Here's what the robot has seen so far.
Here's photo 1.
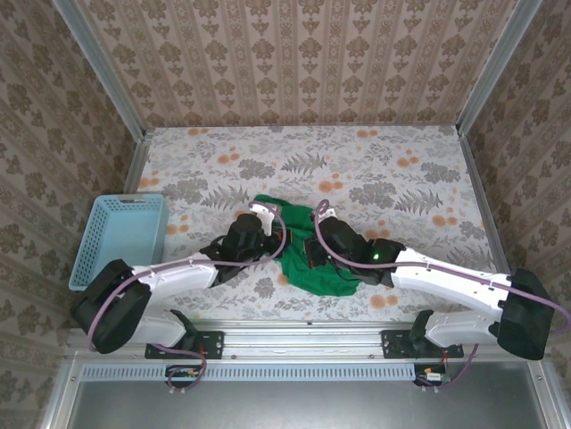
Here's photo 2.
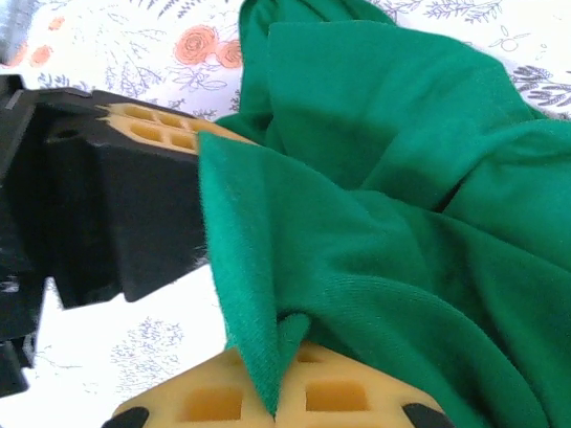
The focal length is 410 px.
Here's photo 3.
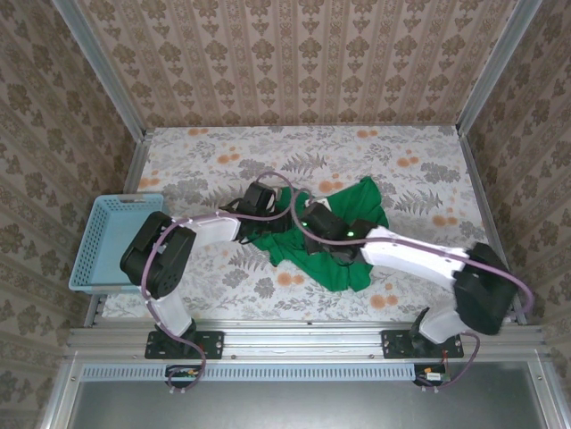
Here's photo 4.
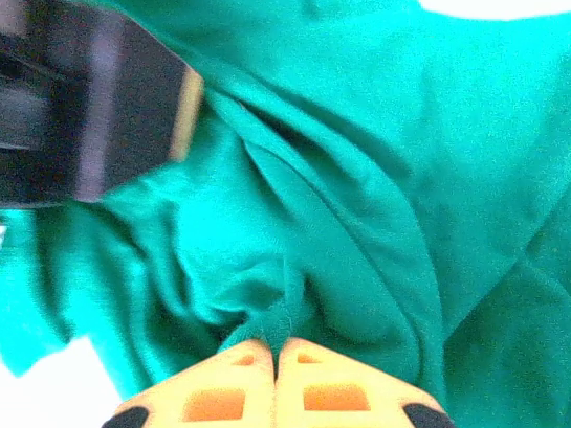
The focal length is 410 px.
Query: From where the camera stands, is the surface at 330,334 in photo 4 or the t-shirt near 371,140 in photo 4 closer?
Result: The surface at 330,334 in photo 4.
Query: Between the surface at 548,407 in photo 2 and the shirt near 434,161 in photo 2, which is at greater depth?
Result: The shirt near 434,161 in photo 2.
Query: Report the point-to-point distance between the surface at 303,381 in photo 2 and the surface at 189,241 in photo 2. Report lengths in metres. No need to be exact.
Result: Around 0.07 meters.
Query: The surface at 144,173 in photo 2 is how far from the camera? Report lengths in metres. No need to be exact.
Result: Around 0.11 meters.
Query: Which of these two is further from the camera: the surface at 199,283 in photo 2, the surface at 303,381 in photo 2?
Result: The surface at 199,283 in photo 2.
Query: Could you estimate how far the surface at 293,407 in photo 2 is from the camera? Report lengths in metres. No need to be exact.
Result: Around 0.06 meters.
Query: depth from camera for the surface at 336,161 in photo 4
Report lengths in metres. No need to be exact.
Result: Around 0.18 meters.
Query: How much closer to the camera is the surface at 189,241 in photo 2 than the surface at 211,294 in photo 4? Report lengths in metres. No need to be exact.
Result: 0.03 meters.
